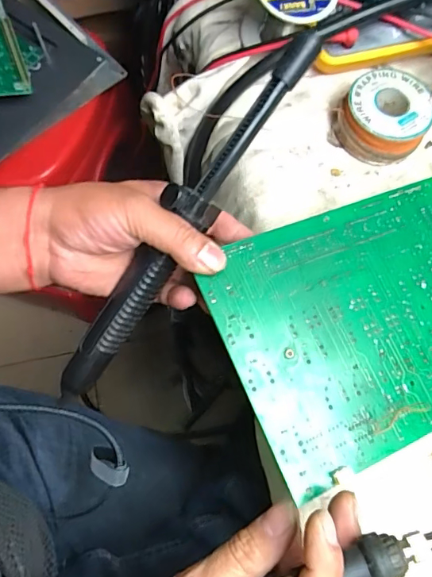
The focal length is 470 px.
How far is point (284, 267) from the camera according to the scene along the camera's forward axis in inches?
12.30

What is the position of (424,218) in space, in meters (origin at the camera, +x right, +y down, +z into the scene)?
(0.154, -0.052, 0.347)

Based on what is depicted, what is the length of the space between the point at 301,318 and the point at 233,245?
0.214 feet

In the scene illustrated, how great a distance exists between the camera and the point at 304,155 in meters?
0.379

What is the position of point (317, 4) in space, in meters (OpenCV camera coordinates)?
(0.077, -0.215, 0.354)

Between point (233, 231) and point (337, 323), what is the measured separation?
0.310 ft

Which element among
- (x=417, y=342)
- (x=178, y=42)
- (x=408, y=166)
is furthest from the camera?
(x=178, y=42)

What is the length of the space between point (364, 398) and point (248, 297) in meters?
0.096

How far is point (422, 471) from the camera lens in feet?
1.001

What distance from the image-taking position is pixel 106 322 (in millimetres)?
325

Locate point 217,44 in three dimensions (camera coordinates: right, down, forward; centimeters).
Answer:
(0.2, -21.8, 41.9)

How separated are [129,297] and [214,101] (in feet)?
0.623

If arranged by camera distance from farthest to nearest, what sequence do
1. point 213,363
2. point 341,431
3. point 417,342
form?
point 213,363
point 417,342
point 341,431

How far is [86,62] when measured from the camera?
56.8cm

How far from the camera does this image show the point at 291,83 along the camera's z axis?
0.293 metres

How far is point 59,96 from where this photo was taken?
0.551 m

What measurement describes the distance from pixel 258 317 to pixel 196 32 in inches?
11.77

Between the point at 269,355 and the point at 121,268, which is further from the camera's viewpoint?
the point at 121,268

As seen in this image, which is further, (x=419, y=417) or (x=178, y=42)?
(x=178, y=42)

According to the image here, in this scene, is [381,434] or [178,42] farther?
[178,42]

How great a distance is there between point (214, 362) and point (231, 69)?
37.9 centimetres

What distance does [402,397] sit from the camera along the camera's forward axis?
29.9 cm

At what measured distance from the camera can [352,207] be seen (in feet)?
1.113
